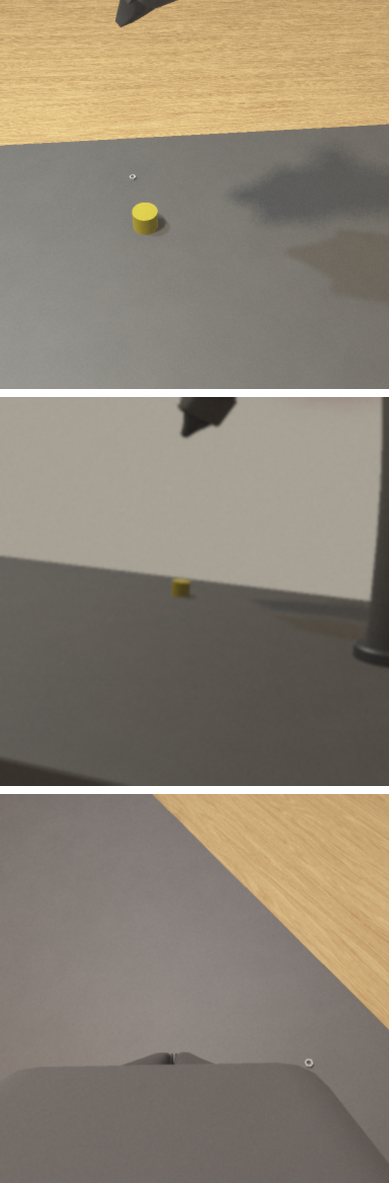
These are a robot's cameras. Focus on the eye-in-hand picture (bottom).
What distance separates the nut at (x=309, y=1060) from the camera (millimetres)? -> About 444 millimetres.
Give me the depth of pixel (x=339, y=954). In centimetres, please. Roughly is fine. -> About 132 centimetres.
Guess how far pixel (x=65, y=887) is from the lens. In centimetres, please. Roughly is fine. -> About 68 centimetres.
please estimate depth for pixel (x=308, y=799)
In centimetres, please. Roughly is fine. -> About 172 centimetres.
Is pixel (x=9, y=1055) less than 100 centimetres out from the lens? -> Yes.
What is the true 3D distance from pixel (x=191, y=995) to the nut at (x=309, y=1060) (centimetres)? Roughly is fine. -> About 20 centimetres.
